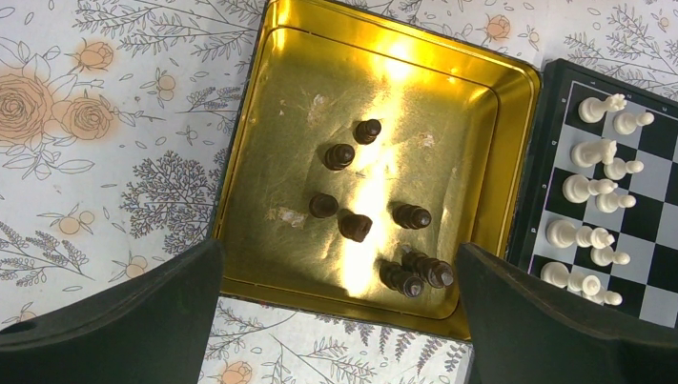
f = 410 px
[INFO] which nearer the spot at x=198, y=324 or the spot at x=230, y=60: The spot at x=198, y=324
[INFO] camera depth of the spot at x=653, y=251: 29.3 cm
[INFO] the spot at x=287, y=138/the spot at x=68, y=367 farther from lens: The spot at x=287, y=138
[INFO] depth reading for the spot at x=556, y=275: 27.1 cm
[INFO] distance camera to the spot at x=601, y=224: 28.6 cm
